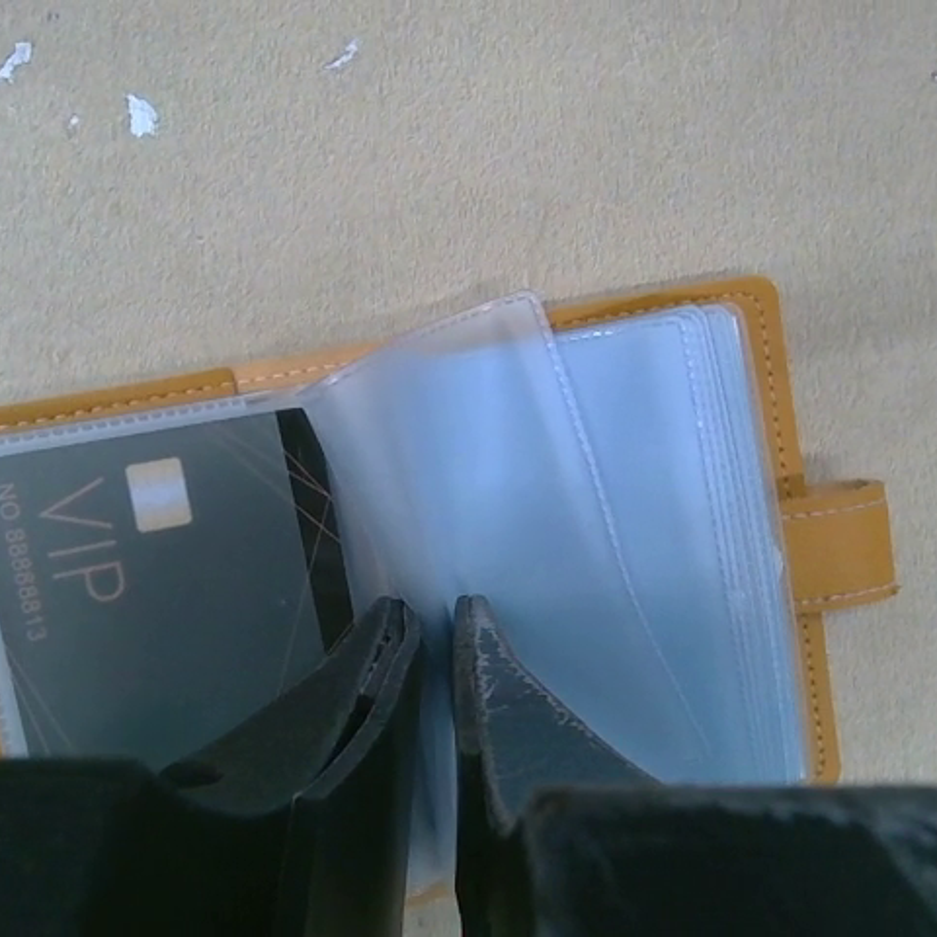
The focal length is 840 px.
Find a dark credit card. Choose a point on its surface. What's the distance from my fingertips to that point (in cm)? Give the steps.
Where the fingertips would meet: pixel (434, 619), depth ~ 14.8 cm
Dark credit card: pixel (164, 565), depth ~ 13.5 cm
Ahead = object depth - fingertip depth = 13.5 - 14.8 = -1.3 cm
Right of the fingertips ~ -4.3 cm
Down from the fingertips ~ -1.1 cm
Distance = sqrt(ahead**2 + right**2 + down**2) = sqrt((-1.3)**2 + (-4.3)**2 + (-1.1)**2) = 4.6 cm
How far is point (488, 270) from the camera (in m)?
0.153
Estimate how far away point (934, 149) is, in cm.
16.6
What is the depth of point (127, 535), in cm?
13.4
